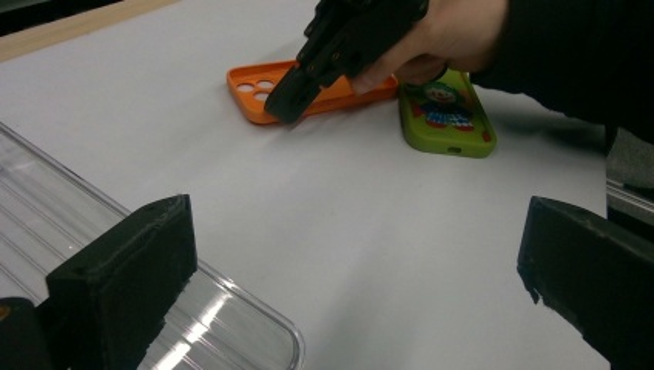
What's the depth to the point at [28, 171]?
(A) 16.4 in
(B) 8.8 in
(B)
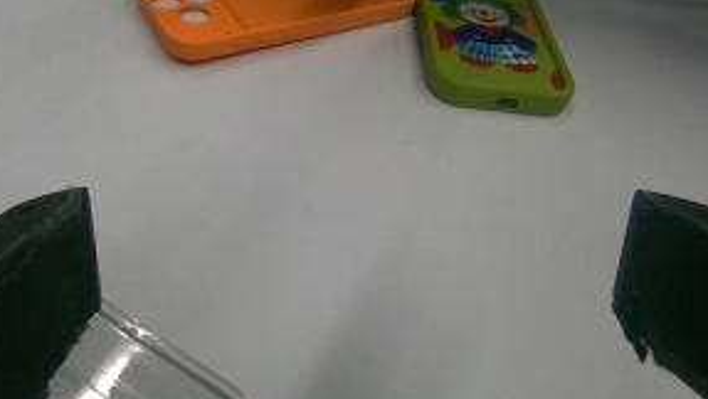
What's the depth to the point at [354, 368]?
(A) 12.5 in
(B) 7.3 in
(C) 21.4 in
(B)
